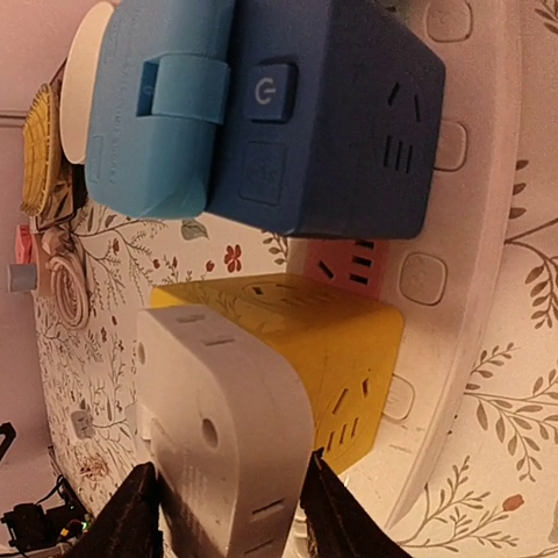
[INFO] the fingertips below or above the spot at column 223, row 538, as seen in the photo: above
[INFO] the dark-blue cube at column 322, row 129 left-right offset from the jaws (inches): 0.7 right
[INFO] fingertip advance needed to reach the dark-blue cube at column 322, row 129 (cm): 1.1
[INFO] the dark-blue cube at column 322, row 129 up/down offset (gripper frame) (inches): 3.2 up
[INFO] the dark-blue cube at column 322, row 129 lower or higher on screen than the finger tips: higher
